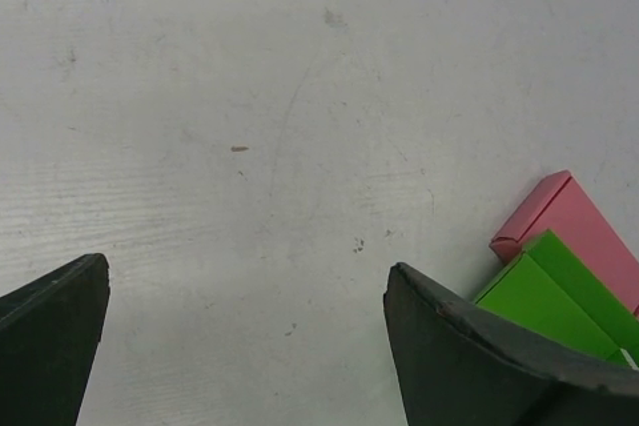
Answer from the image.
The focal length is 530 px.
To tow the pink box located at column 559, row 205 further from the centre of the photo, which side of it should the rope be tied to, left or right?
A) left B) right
B

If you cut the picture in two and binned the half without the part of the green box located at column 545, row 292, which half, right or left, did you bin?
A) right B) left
B

